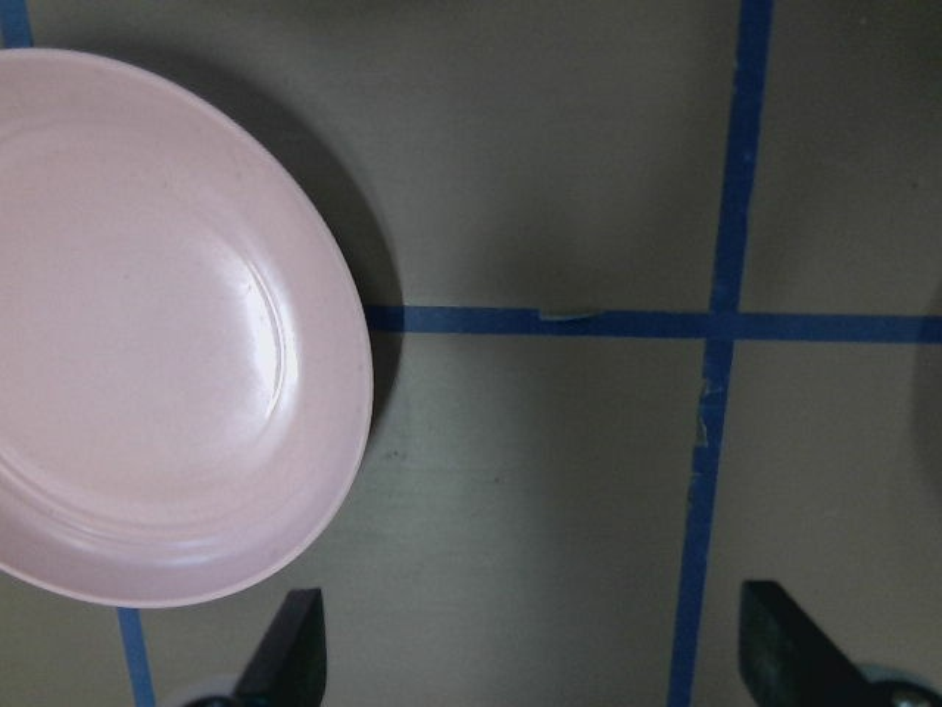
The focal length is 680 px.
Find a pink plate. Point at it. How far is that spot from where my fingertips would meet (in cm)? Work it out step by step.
Where the fingertips would meet: at (527, 601), depth ~ 16.0 cm
Pink plate: at (187, 374), depth ~ 25.9 cm
Ahead = object depth - fingertip depth = 25.9 - 16.0 = 9.9 cm
Right of the fingertips ~ -12.1 cm
Down from the fingertips ~ -5.0 cm
Total distance = sqrt(ahead**2 + right**2 + down**2) = sqrt(9.9**2 + (-12.1)**2 + (-5.0)**2) = 16.4 cm
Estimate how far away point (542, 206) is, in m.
0.233
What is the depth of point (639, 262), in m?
0.236
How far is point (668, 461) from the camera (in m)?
0.258
